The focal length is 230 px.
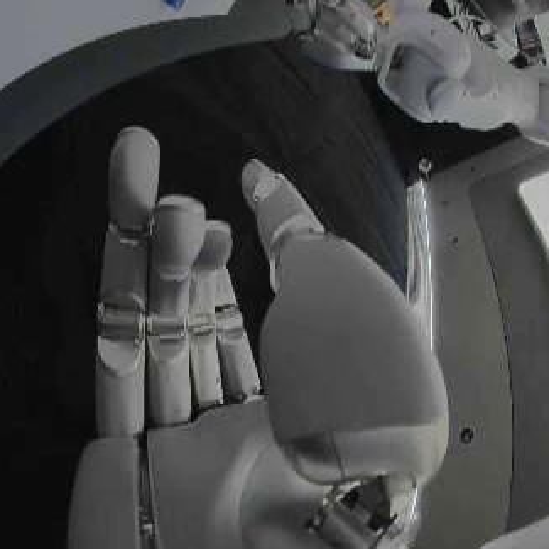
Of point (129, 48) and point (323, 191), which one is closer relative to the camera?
point (129, 48)

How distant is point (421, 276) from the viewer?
5.228ft

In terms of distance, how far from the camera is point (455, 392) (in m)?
1.073

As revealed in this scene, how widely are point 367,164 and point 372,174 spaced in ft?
0.249

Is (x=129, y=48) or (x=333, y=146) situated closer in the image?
(x=129, y=48)

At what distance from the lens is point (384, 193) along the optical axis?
1649 mm

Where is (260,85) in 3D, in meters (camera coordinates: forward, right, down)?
(0.884, -0.053, -0.679)

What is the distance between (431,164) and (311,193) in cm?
231.7

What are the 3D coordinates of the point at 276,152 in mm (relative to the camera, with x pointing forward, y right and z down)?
(862, 10, -390)

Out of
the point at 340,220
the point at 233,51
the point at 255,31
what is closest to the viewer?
the point at 255,31

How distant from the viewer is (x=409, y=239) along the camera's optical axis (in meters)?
1.865

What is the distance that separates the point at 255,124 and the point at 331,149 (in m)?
0.565

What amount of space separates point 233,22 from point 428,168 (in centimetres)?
285.7

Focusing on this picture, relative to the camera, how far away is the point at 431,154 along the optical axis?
222.2 cm

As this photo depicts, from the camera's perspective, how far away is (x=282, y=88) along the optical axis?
3.277 ft

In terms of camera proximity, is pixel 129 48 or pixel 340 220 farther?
pixel 340 220

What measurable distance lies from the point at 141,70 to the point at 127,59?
0.046 metres

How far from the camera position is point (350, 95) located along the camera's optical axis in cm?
169.8

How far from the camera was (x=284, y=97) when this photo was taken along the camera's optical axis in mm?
993

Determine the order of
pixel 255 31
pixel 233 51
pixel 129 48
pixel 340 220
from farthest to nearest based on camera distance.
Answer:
pixel 340 220, pixel 233 51, pixel 255 31, pixel 129 48

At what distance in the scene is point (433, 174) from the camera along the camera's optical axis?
2.273 m

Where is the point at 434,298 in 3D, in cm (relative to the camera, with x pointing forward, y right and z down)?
(150.8, 123.5, 15.0)

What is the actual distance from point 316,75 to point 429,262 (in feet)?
4.929
